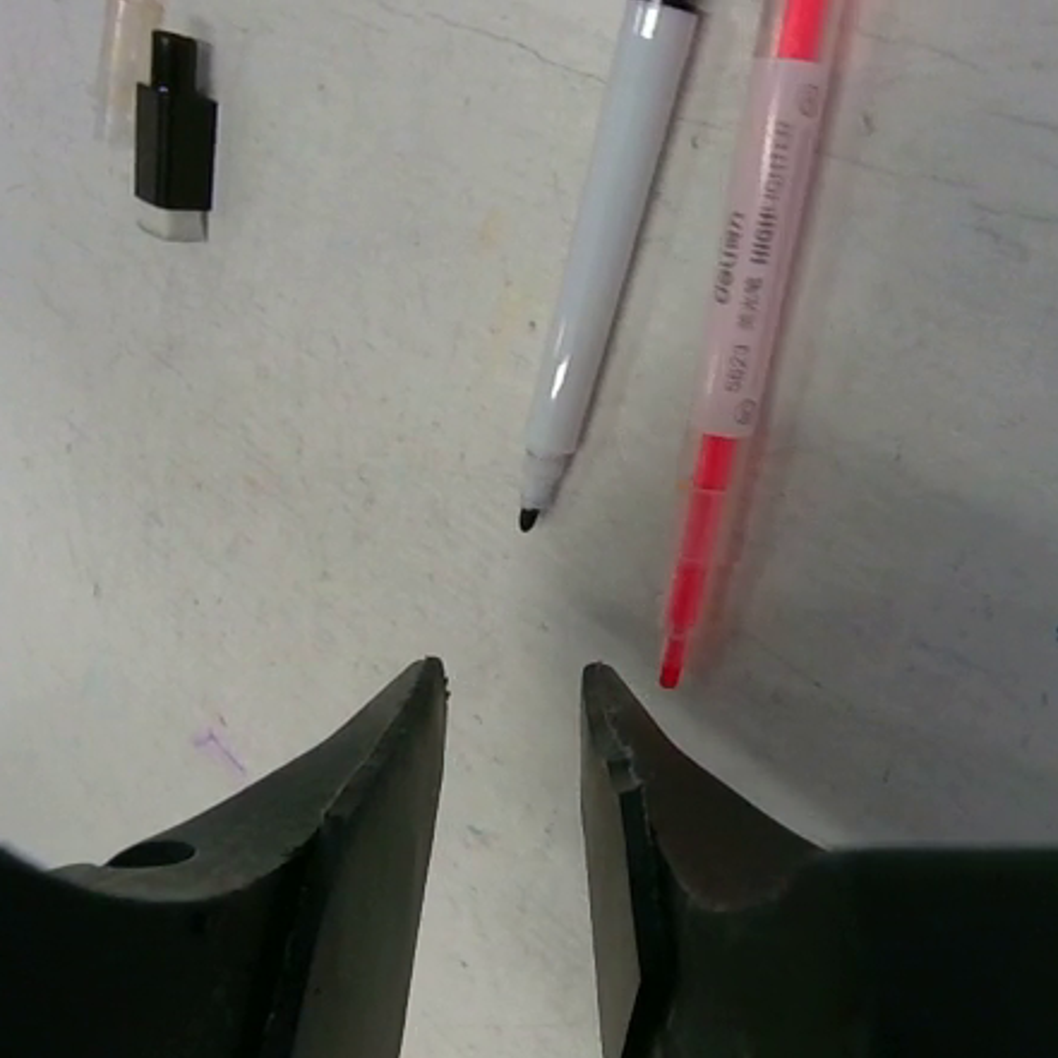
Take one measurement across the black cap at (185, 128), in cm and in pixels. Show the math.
Physical size ≈ 1.7 cm
Edge pixels: (135, 128), (217, 128)
Size in the image = 217 - 135 = 82 px
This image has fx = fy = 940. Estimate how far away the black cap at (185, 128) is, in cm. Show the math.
Distance from the camera = focal length · physical size / size in the image = 940 · 1.7 / 82 = 19.5 cm
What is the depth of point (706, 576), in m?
0.149
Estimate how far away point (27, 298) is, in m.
0.270
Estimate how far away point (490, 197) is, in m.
0.159
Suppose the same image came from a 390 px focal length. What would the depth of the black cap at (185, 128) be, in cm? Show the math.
Distance from the camera = focal length · physical size / size in the image = 390 · 1.7 / 82 = 8.1 cm
